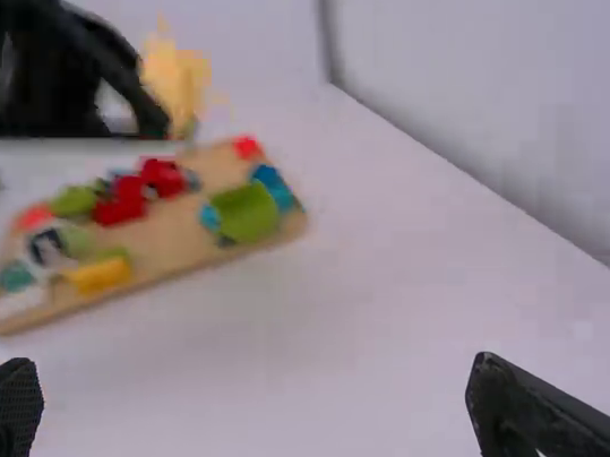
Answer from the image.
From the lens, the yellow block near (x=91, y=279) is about 47.3 centimeters away.
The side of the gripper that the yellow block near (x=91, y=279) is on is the left.
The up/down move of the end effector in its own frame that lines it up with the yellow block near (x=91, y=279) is 19.3 centimeters down.
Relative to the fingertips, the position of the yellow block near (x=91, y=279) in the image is higher.
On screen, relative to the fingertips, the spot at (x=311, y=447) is lower.
